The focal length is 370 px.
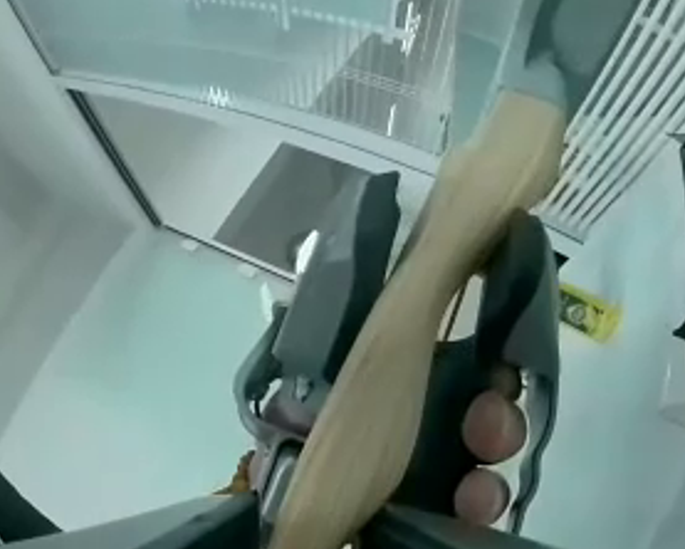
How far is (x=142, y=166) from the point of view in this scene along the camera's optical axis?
59.43 inches

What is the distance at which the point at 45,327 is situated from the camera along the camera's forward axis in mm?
1711

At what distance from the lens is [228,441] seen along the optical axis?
1.36 m

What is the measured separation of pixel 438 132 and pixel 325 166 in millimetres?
1759

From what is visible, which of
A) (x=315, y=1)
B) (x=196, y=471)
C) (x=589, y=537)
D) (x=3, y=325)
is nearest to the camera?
(x=589, y=537)

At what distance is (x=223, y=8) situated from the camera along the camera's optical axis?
65.4cm

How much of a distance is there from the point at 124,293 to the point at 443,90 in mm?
1620

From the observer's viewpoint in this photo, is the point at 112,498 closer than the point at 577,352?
No

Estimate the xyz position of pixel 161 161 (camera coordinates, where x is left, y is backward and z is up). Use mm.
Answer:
(837, -1620, 548)

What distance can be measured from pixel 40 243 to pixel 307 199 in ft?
5.72

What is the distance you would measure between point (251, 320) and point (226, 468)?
2.097 feet

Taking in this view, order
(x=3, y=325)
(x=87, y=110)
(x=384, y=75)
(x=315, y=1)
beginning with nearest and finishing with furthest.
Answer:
(x=315, y=1) → (x=384, y=75) → (x=87, y=110) → (x=3, y=325)

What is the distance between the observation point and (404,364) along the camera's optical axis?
0.09m

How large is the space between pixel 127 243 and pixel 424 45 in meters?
1.70

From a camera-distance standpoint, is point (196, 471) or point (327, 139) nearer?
point (327, 139)

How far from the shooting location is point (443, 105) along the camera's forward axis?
26.92 inches

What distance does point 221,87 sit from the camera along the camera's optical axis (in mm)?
838

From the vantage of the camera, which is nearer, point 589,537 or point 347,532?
point 347,532

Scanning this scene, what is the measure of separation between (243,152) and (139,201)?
76.3cm

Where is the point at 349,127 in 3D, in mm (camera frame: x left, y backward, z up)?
(-20, -806, 324)

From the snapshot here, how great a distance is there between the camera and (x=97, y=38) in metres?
0.81

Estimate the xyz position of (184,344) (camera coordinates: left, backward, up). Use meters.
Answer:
(0.694, -1.526, -0.305)

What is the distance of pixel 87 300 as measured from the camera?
5.227ft
